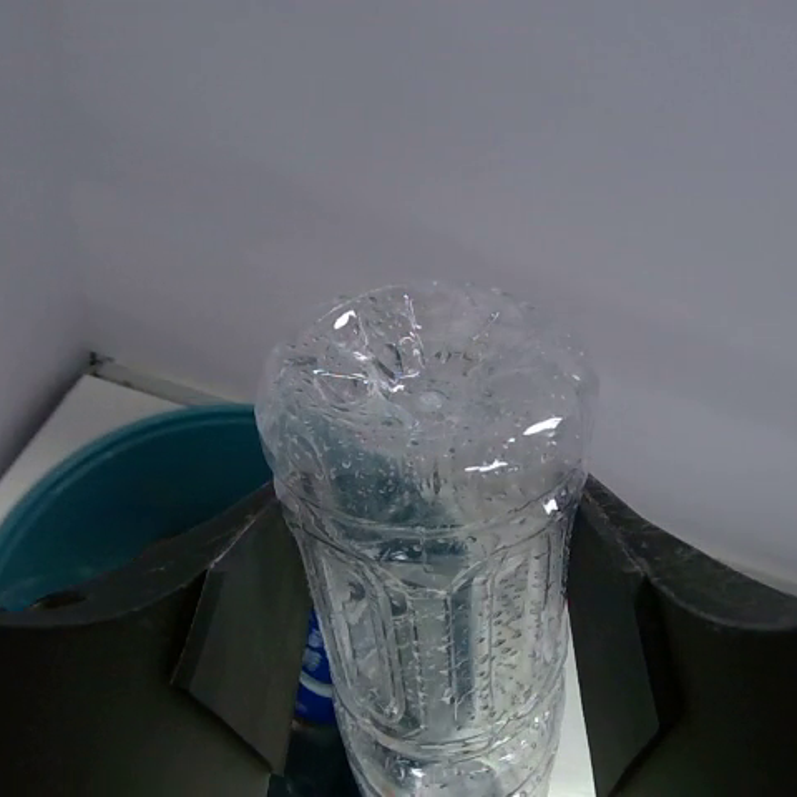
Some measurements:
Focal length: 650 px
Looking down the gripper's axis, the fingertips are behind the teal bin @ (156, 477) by 5.3 inches.
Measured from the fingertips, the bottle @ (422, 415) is 0.7 inches away.
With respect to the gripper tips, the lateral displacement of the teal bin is 7.2 inches left.
